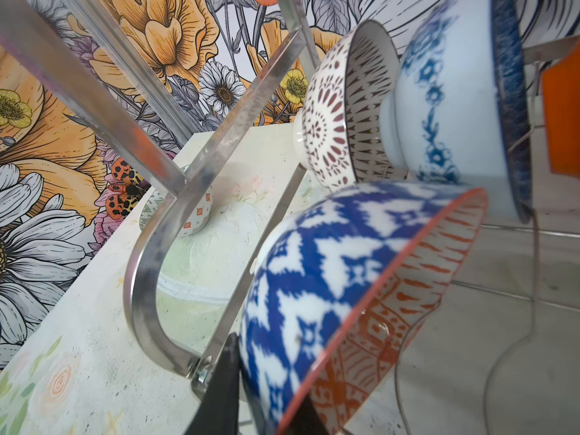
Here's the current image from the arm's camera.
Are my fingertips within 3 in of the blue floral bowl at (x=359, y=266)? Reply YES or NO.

YES

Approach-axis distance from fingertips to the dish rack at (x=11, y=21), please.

1.2 in in the pointing direction.

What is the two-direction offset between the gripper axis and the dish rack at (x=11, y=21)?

Shift 2.9 in to the left and 4.0 in up.

